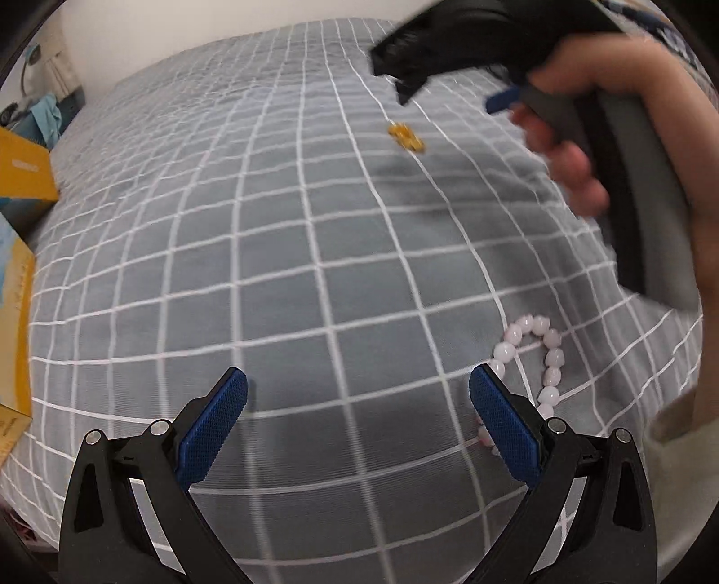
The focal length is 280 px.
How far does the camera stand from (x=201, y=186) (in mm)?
193

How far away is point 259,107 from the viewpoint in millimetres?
296

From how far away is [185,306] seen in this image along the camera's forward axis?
139mm

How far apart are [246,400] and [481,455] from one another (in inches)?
4.53

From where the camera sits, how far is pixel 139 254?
15.6cm

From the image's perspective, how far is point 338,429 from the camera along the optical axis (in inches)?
4.45

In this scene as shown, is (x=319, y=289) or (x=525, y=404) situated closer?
(x=525, y=404)

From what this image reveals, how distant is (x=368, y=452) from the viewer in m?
0.107

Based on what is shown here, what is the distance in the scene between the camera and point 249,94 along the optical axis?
33.7 cm

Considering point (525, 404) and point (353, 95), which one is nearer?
point (525, 404)

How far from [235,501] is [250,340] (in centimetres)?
8.2

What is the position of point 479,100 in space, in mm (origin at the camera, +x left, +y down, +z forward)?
(-198, -316, 334)

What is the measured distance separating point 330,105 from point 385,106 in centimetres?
6.9

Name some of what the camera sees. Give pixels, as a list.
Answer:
- pale pink bead bracelet (535, 360)

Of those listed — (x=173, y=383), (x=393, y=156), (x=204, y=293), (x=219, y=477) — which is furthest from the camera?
(x=393, y=156)

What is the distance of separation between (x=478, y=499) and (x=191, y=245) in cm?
22.1

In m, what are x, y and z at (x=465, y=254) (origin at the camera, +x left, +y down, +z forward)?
(-0.067, -0.025, 0.162)

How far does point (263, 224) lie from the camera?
16.8 cm
